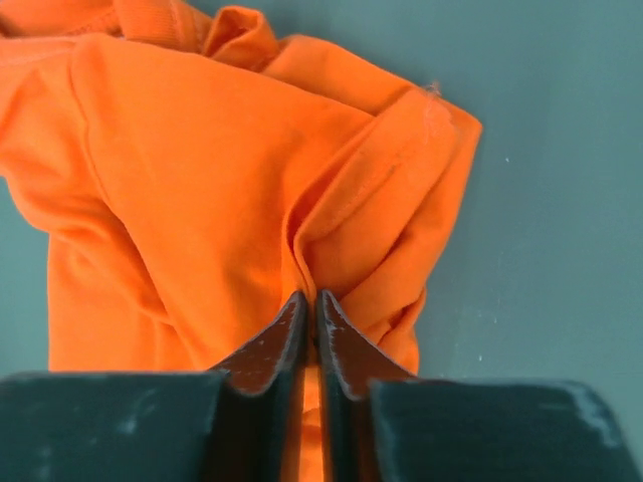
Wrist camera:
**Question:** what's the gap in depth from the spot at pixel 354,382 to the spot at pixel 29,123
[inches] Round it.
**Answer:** Approximately 3 in.

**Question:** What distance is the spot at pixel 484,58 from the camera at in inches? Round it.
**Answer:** Approximately 6 in.

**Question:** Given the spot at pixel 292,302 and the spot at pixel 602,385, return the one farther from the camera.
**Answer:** The spot at pixel 602,385.

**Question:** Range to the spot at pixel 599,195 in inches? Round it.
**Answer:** Approximately 6 in.

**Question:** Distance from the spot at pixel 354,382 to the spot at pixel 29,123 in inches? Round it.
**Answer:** Approximately 7 in.

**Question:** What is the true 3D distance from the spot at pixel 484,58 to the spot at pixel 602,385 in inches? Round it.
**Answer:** Approximately 6 in.

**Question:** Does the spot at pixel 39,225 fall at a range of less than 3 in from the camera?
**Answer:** No.

